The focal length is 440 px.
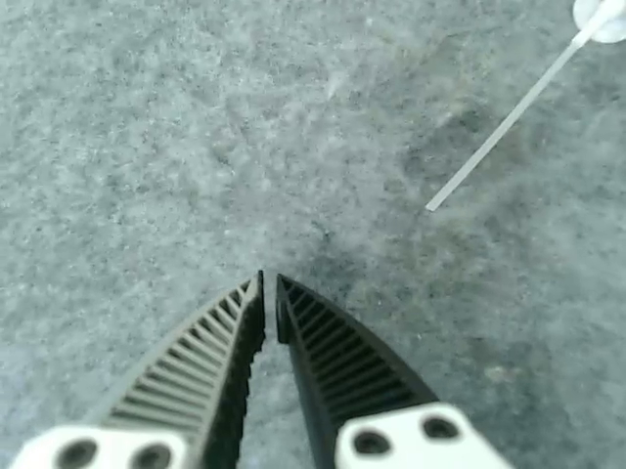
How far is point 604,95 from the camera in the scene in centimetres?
15.2

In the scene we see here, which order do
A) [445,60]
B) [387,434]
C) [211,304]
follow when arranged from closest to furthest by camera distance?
1. [387,434]
2. [211,304]
3. [445,60]

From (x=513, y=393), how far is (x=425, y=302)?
0.121 feet

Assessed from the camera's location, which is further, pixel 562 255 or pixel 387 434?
pixel 562 255

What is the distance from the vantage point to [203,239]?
0.488 ft

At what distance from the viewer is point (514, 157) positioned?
0.490ft

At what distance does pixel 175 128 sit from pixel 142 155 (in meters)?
0.01

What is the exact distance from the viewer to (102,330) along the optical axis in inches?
5.71

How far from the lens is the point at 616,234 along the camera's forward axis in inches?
5.62

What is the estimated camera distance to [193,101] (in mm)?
159

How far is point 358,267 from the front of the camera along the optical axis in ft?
0.47

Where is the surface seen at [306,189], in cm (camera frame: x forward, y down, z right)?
(15.0, -1.7, -0.2)

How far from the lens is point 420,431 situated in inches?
2.90

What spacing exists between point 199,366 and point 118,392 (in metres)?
0.02

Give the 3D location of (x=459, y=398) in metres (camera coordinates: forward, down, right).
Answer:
(0.135, 0.049, 0.045)

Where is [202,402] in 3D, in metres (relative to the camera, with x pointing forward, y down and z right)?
(0.085, 0.031, -0.021)

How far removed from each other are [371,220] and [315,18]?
79 mm

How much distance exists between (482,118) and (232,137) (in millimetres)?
87

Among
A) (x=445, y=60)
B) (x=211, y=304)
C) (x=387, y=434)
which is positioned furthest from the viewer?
(x=445, y=60)

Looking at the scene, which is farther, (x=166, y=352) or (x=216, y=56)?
(x=216, y=56)

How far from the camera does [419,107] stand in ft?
0.51

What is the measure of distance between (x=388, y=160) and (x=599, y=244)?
7.2cm
